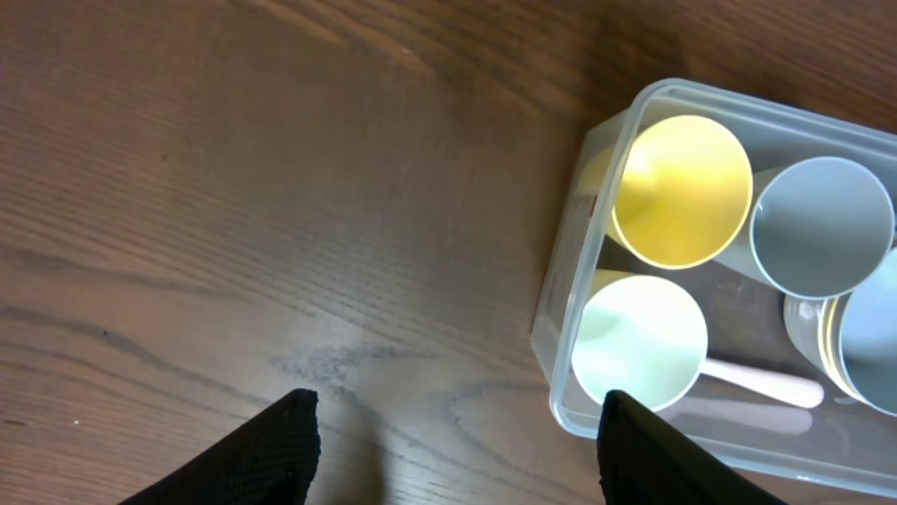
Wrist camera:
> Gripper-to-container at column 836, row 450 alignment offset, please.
right: 0.26 m / down: 0.19 m
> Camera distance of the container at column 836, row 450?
0.31 m
